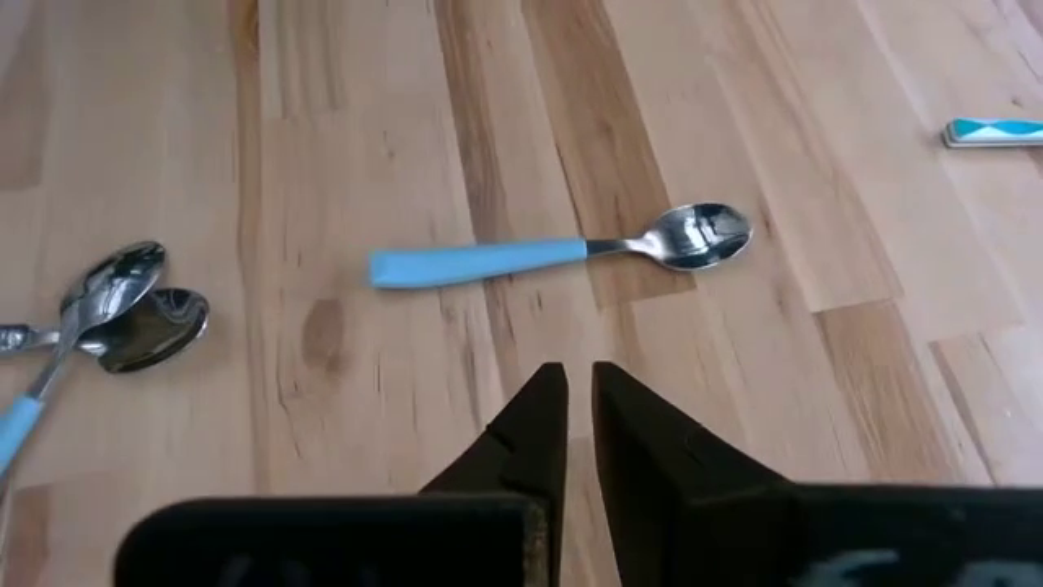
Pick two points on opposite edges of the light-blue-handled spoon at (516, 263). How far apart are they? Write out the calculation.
Physical size ≈ 15.9 cm
Edge pixels: (372, 285), (751, 229)
Apparent size = √((751 - 372)² + (285 - 229)²) = 383 px
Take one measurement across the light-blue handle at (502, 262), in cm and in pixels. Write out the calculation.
Physical size ≈ 8.7 cm
Edge pixels: (370, 271), (586, 257)
Apparent size = √((586 - 370)² + (271 - 257)²) = 216 px
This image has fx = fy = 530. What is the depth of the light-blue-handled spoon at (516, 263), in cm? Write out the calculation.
Depth = focal length × physical size / apparent size = 530 × 15.9 / 383 = 22.0 cm
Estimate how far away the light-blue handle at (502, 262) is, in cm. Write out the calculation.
Depth = focal length × physical size / apparent size = 530 × 8.7 / 216 = 21.3 cm
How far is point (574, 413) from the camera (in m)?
0.201
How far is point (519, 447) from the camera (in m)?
0.068
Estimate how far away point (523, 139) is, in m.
0.243
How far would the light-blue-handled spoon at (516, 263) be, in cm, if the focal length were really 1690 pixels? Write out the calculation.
Depth = focal length × physical size / apparent size = 1690 × 15.9 / 383 = 70.2 cm
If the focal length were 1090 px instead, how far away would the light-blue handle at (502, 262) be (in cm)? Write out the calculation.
Depth = focal length × physical size / apparent size = 1090 × 8.7 / 216 = 43.9 cm
